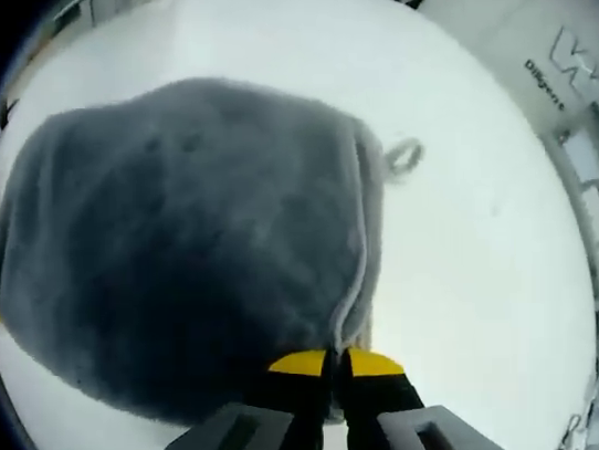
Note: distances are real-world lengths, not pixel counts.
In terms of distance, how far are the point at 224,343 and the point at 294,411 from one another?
0.202ft

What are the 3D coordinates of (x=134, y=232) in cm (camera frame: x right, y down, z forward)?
(-9.7, 0.2, 11.2)

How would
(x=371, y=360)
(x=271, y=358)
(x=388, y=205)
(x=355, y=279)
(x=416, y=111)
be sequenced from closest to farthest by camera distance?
(x=371, y=360)
(x=271, y=358)
(x=355, y=279)
(x=388, y=205)
(x=416, y=111)

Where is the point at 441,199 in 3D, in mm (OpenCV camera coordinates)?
(122, -24, 177)

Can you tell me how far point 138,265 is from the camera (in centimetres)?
10.9

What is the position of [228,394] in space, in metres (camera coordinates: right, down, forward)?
(-0.041, 0.088, 0.097)

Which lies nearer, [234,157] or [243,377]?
[243,377]

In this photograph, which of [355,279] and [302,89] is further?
[302,89]

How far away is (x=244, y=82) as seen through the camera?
17.0 cm

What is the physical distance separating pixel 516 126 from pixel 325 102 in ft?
1.737

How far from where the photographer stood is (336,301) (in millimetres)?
122

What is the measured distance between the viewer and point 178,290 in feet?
0.360

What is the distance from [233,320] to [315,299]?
0.147ft

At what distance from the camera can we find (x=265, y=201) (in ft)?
0.429

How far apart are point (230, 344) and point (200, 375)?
2.7 centimetres

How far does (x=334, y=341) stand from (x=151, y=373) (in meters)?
0.108

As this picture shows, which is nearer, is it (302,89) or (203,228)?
(203,228)

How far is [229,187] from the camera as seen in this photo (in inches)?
5.07

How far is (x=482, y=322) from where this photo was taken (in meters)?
0.146

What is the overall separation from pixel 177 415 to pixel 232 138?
169 mm

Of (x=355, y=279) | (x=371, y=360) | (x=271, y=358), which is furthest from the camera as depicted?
(x=355, y=279)

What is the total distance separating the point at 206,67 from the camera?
0.574 feet

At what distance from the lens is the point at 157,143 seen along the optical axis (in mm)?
128
